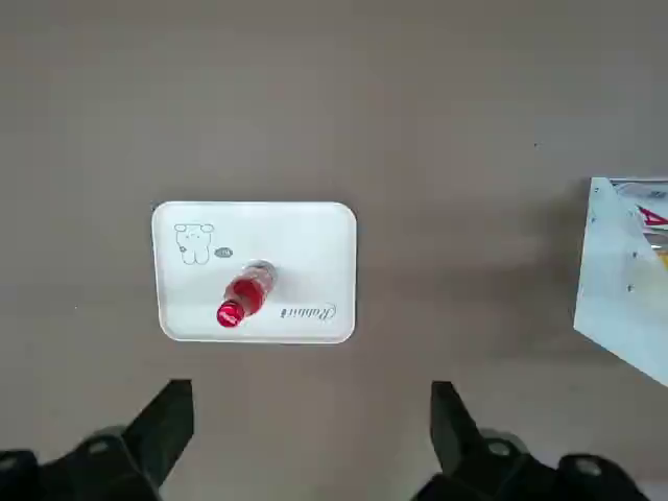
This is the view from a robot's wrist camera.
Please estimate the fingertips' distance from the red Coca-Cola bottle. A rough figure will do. Approximately 35 centimeters
